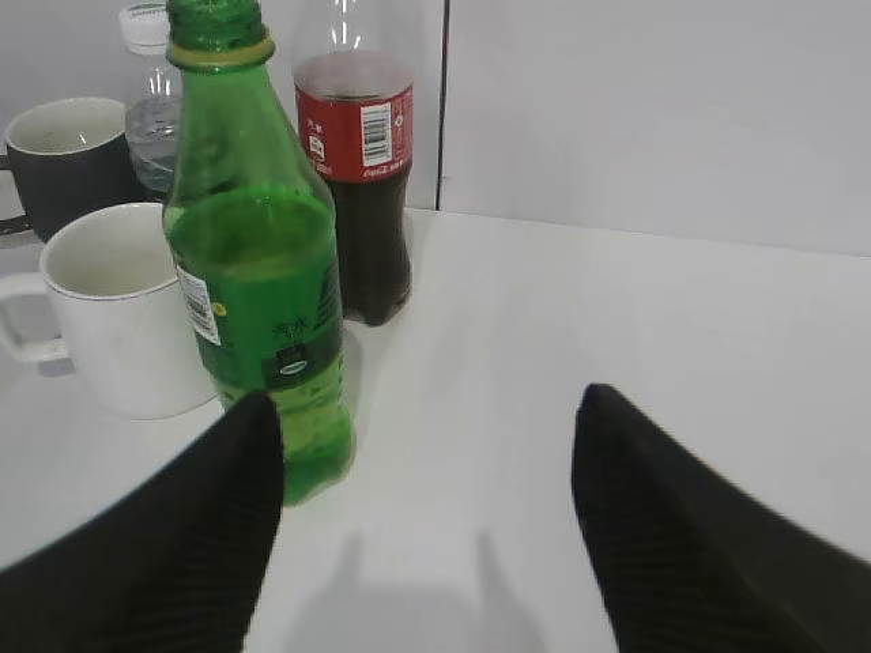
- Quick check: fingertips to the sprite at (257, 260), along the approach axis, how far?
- 10.1 centimeters
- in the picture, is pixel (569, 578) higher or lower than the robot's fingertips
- lower
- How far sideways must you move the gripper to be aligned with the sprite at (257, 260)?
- left by 5.3 centimeters
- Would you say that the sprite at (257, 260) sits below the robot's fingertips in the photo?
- no
